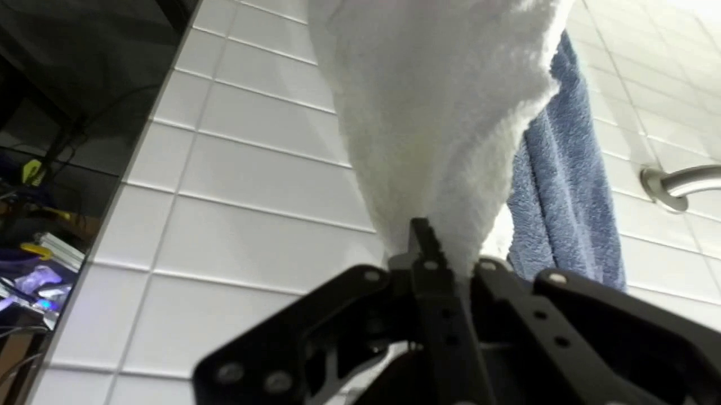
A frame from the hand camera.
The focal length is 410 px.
> Compared with the surface at x=486, y=125, is the surface at x=368, y=289 closer to the camera? (Y/N)
Y.
> What distance separates the surface at x=232, y=237 from the camera? Measure in inches. Just the number.
13.4
> Please report the distance between the lens and the surface at x=128, y=191. Measure in inches. Just the number.
13.0
